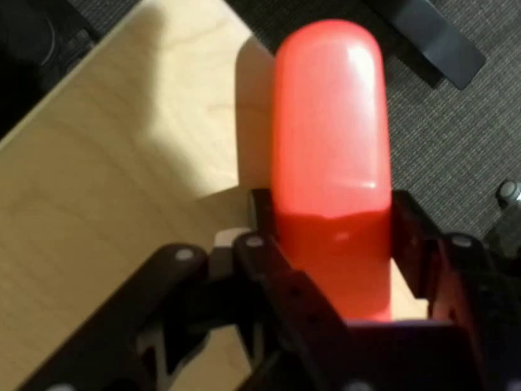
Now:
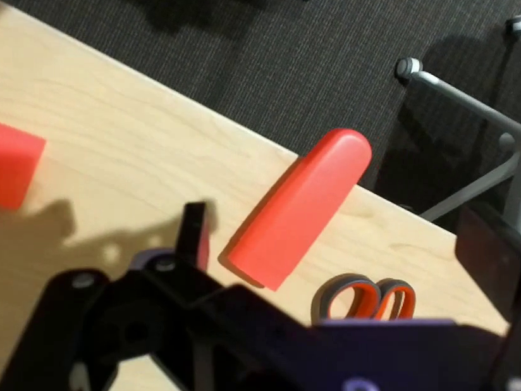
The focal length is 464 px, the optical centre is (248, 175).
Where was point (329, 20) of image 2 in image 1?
[449, 115]
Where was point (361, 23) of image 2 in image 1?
[481, 130]
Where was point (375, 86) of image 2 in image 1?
[472, 198]
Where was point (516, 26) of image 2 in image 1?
out of view
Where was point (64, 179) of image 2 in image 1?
hidden
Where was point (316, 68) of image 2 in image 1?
[419, 159]
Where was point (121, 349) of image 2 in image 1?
on the gripper
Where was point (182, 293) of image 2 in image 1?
on the gripper
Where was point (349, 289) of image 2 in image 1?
out of view
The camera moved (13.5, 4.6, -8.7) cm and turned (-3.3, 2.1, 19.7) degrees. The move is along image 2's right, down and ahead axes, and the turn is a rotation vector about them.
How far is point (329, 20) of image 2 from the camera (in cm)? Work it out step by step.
Match in image 1: (449, 115)
Lens distortion: small
With the camera's turn undone = (449, 115) rotated by (3.3, -2.1, -19.7) degrees = (396, 28)
Shift in x = 396 - 329 = 67 px
Pixels from centre = 396 - 248 = 148 px
Depth = (focal length * move right - pixels from centre * move ahead) / shift = (464 * 13.5 - 148 * (-8.7)) / 67 = (6264 - (-1287.6)) / 67 = 7551.6 / 67 = 112.7 cm
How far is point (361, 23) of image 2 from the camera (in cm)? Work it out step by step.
Match in image 1: (481, 130)
Lens distortion: small
With the camera's turn undone = (481, 130) rotated by (3.3, -2.1, -19.7) degrees = (430, 31)
Shift in x = 430 - 361 = 69 px
Pixels from centre = 430 - 248 = 182 px
Depth = (focal length * move right - pixels from centre * move ahead) / shift = (464 * 13.5 - 182 * (-8.7)) / 69 = (6264 - (-1583.4)) / 69 = 7847.4 / 69 = 113.7 cm
